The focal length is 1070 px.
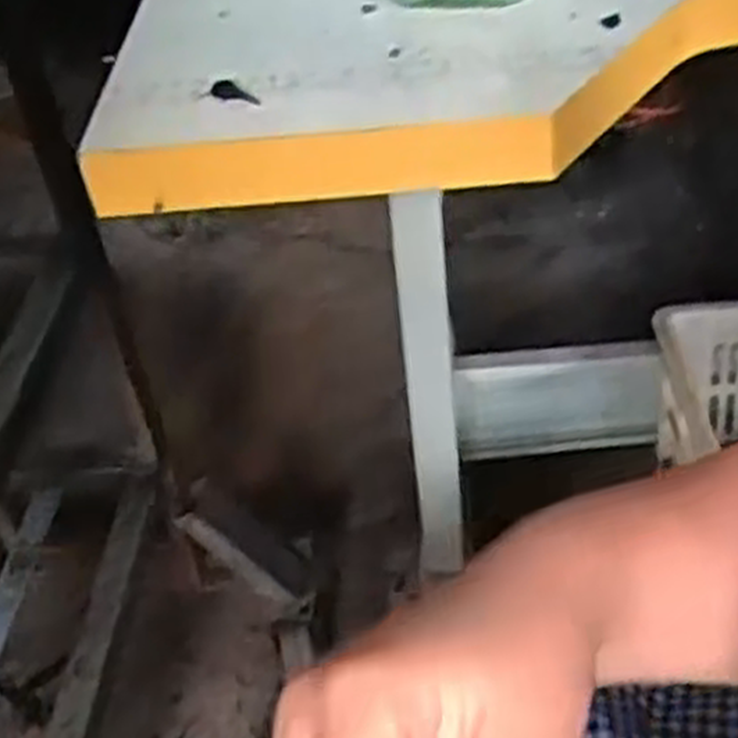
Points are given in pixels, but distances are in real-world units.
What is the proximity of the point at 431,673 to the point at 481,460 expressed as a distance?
911 millimetres

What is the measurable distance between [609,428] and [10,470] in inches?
24.77

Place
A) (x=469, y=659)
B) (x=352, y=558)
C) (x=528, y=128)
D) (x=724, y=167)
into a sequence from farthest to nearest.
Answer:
1. (x=724, y=167)
2. (x=352, y=558)
3. (x=528, y=128)
4. (x=469, y=659)

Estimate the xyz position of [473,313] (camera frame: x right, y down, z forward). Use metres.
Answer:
(0.169, -0.090, 1.729)

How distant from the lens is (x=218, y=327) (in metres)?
1.731

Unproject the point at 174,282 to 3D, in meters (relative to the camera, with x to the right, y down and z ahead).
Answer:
(-0.282, -0.127, 1.598)

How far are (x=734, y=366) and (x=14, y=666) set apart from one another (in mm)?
848

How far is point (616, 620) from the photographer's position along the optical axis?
0.320 metres

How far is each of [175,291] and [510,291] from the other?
520 mm

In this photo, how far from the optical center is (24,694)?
121.0 cm

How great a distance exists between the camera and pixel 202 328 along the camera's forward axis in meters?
1.707

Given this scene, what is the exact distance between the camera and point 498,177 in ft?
1.688

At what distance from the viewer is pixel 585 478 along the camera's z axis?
121.7 cm

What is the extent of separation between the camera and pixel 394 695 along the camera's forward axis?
0.268m

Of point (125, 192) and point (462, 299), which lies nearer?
point (125, 192)

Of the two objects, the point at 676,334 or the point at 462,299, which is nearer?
the point at 676,334

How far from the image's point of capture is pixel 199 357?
5.774 ft

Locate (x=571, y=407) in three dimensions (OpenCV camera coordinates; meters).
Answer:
(0.227, 0.043, 1.188)

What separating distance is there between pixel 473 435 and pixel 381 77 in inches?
26.68

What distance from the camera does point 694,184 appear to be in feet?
5.252

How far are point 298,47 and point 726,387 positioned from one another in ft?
1.981

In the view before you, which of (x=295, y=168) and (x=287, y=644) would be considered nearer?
(x=295, y=168)

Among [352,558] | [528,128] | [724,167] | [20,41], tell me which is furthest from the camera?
[724,167]
